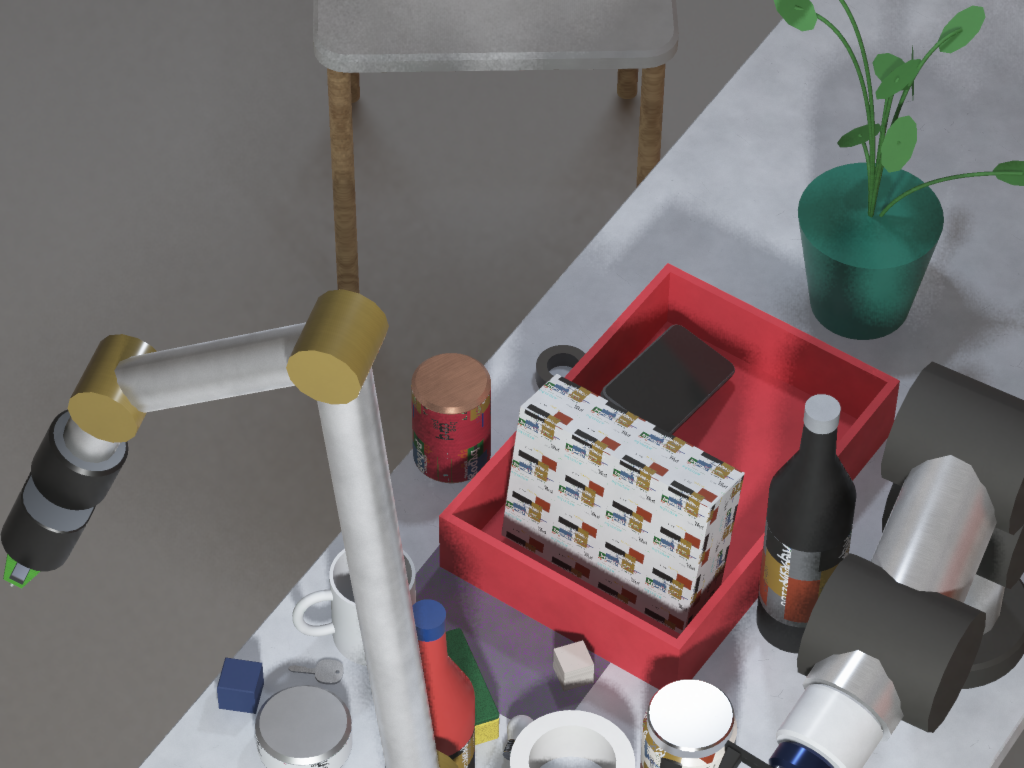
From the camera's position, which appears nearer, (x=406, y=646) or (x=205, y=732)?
(x=406, y=646)

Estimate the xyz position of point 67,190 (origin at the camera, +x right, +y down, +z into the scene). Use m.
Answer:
(-0.593, -0.258, 4.579)

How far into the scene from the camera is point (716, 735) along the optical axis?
2.931 m

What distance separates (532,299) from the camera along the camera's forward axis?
445.8 cm

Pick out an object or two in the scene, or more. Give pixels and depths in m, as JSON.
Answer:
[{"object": "bottle", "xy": [804, 528], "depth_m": 2.967}, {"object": "phone", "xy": [670, 379], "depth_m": 3.242}]

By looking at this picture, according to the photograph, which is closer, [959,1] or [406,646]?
[406,646]

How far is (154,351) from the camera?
254.2 cm

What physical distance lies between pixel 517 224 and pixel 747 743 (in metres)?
1.606

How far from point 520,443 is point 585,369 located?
6.48 inches

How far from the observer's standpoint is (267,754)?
9.832ft

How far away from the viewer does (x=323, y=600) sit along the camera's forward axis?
3.052 meters

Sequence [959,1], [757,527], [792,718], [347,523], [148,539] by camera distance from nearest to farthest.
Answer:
[347,523]
[792,718]
[757,527]
[959,1]
[148,539]

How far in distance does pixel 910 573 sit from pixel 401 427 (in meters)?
1.585

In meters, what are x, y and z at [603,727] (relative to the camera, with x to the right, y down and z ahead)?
(0.080, 0.300, 2.994)

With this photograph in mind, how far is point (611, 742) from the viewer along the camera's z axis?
117.46 inches

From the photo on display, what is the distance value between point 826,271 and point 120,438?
95.7 centimetres

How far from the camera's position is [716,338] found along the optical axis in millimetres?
3331

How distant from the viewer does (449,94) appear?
4701mm
